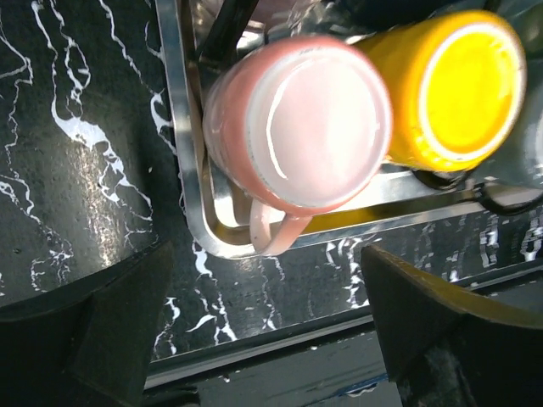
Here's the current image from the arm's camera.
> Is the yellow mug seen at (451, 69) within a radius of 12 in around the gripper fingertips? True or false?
True
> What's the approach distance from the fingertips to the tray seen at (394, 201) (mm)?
Roughly 104 mm
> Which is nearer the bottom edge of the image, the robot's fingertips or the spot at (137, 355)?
The spot at (137, 355)
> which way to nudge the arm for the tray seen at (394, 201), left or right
Right
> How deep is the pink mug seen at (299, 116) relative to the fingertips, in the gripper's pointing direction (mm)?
Roughly 40 mm
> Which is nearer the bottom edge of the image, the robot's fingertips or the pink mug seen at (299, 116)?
The robot's fingertips
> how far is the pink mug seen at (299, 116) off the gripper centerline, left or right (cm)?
Right: 1.3 cm
